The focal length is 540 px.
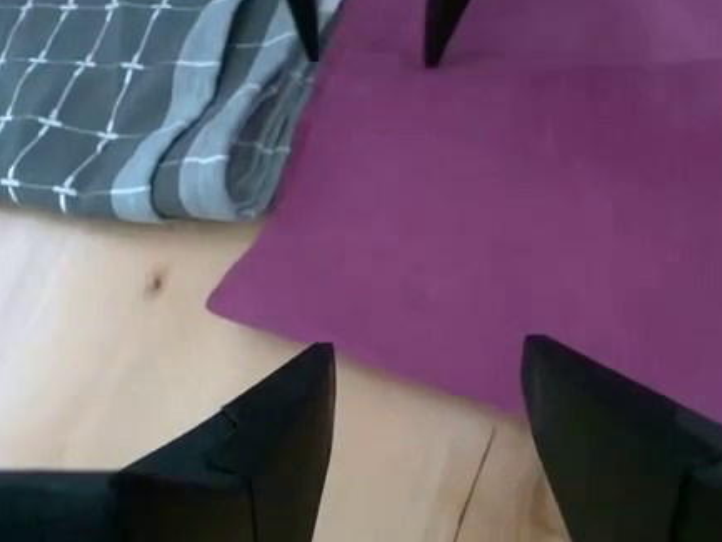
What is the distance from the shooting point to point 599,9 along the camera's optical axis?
206 millimetres

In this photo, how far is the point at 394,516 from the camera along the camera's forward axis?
0.164 metres

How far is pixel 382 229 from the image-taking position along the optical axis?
19.9 centimetres

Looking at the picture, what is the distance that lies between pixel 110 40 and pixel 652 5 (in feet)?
0.787

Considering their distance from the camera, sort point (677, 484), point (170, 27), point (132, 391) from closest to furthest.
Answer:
1. point (677, 484)
2. point (132, 391)
3. point (170, 27)

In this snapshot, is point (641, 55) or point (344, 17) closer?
point (641, 55)

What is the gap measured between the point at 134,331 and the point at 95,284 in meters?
0.031

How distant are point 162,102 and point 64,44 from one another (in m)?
0.087

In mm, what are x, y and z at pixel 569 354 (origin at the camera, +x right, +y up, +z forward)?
(37, -15, 94)

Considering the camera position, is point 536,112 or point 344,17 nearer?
point 536,112

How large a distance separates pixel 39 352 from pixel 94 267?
4.1cm

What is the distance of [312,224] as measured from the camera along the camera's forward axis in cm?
20.8

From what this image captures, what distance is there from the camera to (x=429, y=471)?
0.165 m

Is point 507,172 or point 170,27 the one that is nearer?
point 507,172

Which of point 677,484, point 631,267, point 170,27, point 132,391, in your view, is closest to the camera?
point 677,484

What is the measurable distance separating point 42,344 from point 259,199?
0.357 feet

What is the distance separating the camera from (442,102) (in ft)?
0.693

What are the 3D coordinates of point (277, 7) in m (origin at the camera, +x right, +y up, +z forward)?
(-0.037, 0.116, 0.239)

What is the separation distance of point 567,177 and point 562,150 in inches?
0.43

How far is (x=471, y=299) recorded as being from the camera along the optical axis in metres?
0.181

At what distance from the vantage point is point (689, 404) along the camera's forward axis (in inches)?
5.98

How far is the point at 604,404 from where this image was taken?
0.240 ft

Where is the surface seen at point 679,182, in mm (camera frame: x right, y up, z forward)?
(105, 29, 175)
